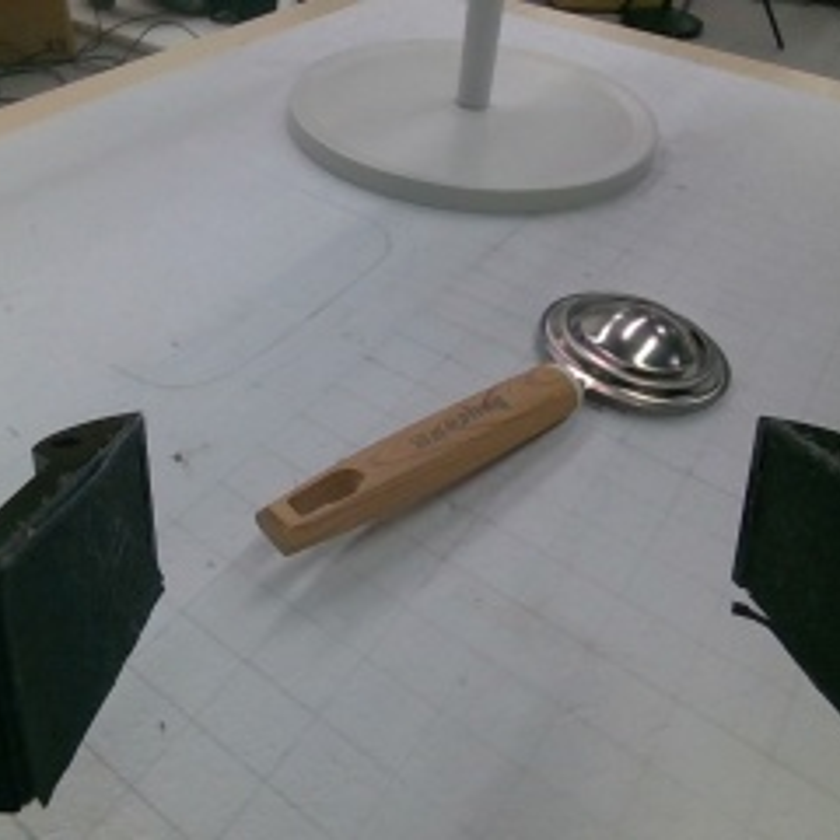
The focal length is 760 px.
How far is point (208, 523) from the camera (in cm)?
23.0
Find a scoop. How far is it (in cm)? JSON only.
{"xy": [631, 355], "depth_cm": 28.5}
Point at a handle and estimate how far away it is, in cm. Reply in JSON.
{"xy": [467, 435], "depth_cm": 23.1}
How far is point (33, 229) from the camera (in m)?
0.34
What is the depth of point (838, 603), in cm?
8.2
